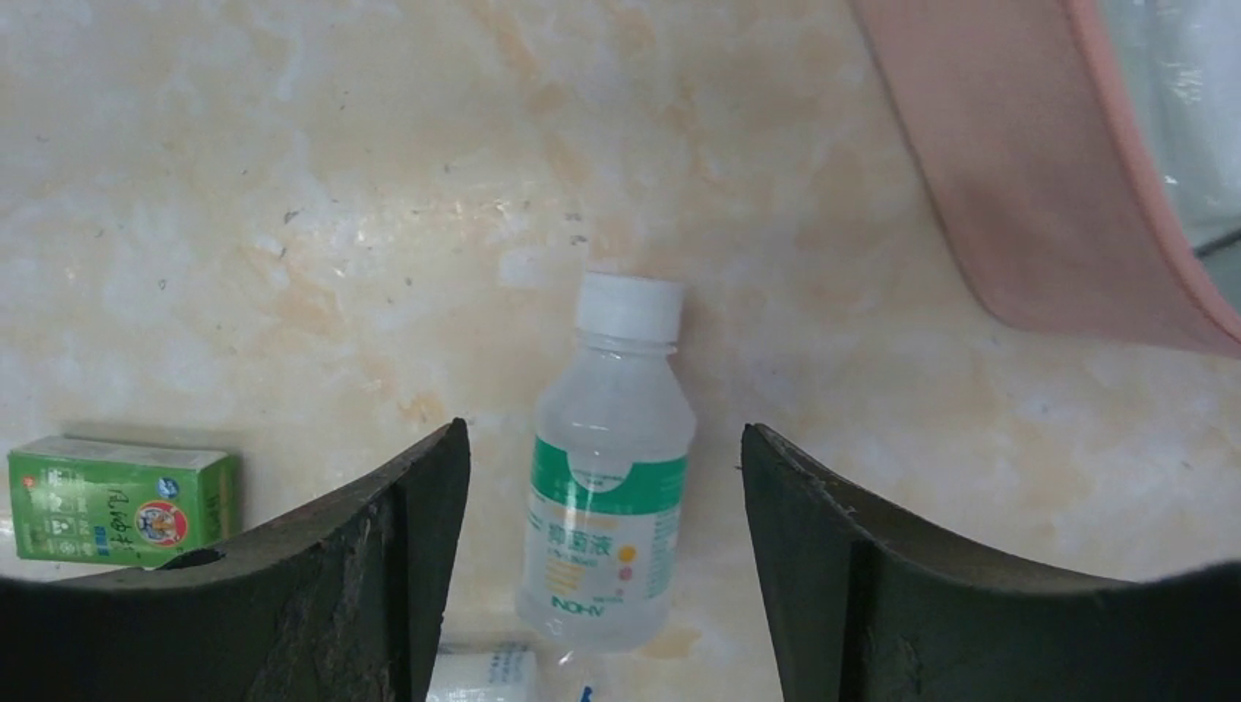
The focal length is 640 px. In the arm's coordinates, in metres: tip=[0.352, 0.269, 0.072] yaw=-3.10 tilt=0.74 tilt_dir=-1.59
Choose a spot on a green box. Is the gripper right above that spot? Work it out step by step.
Green box: pixel (117, 505)
Where the gripper would land: (602, 430)
Gap right in the image ≈ -0.143 m
Gap up in the image ≈ -0.030 m
Image right, in the arm's axes = (cos(yaw), sin(yaw)) = (cos(-3.10), sin(-3.10)) = (-0.999, -0.042)
Image up, in the arm's axes = (-sin(yaw), cos(yaw)) = (0.042, -0.999)
Move = gap right × image right + gap up × image up = -0.143 × (-0.999, -0.042) + (-0.030) × (0.042, -0.999) = (0.142, 0.036) m
Target = tip + move = (0.352, 0.269) + (0.142, 0.036) = (0.494, 0.305) m
Distance to move = √(0.142² + 0.036²) = 0.146 m
Lined up (within 0.02 m)? 0.146 ≥ 0.02, so no
